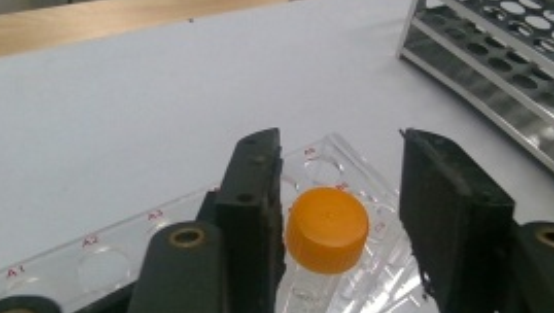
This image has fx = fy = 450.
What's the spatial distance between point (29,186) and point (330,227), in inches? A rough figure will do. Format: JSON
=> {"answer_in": 9}
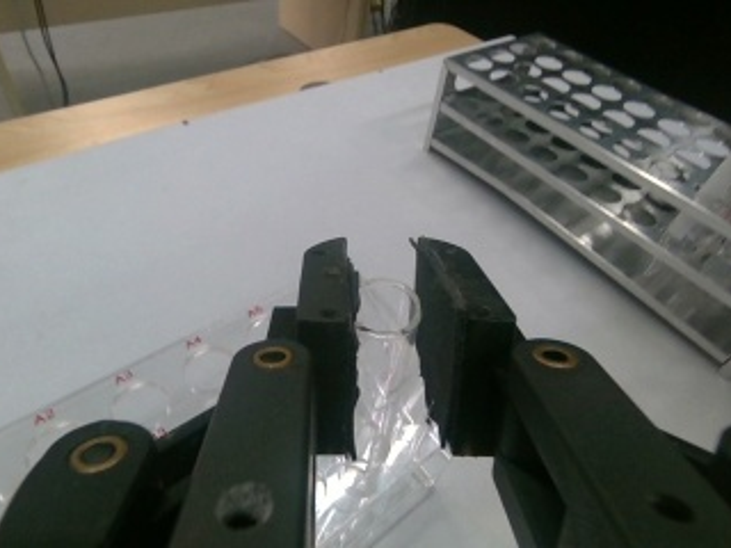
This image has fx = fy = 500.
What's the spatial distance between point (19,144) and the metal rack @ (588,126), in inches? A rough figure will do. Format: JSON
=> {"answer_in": 16}
